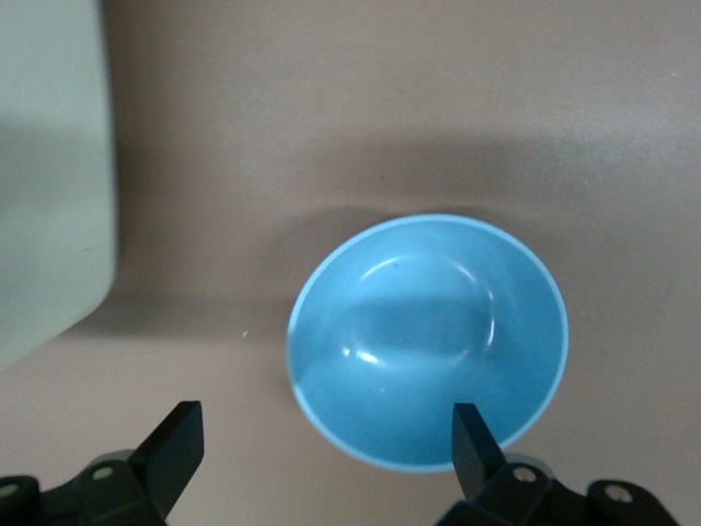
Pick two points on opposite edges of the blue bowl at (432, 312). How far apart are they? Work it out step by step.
Physical span ~ 13.9 cm
Edges: (294, 394), (557, 289)
Span in pixels = sqrt((557 - 294)**2 + (394 - 289)**2) = 283 px
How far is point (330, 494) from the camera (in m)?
0.29
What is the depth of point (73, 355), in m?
0.26
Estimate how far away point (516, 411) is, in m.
0.22
